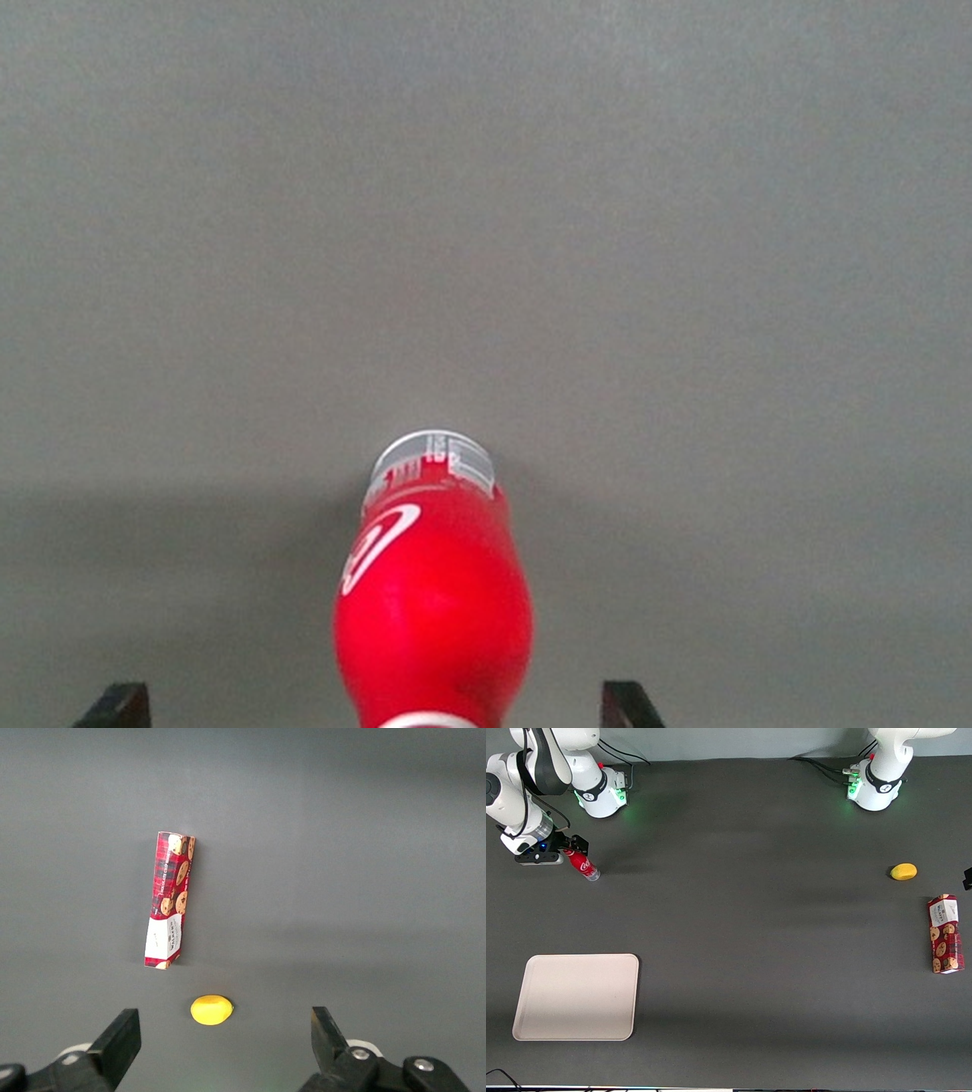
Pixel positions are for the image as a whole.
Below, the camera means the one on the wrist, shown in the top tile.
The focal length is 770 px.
[request] Which ways, and how much each, should the gripper shift so its fingertips land on the bottle near (431, 675)?
[reply] 0.013 metres to the right, 0.002 metres up and 0.006 metres forward.
